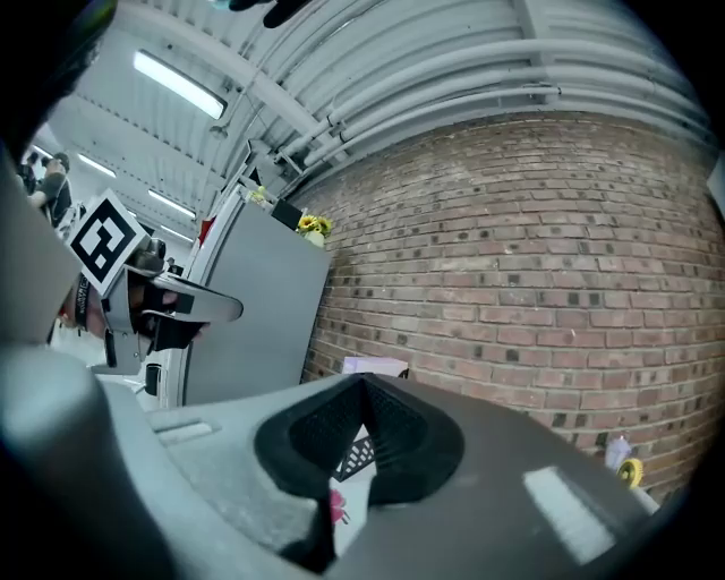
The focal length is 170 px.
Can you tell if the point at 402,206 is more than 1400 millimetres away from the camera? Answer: Nope
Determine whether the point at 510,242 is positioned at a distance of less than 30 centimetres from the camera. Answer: Nope
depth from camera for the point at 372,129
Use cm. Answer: 101.4 centimetres, roughly.
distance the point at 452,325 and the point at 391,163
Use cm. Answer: That's roughly 113.9 centimetres.
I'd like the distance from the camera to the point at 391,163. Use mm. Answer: 1055 millimetres or so.
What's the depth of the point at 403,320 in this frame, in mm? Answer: Roughly 638 millimetres from the viewpoint.
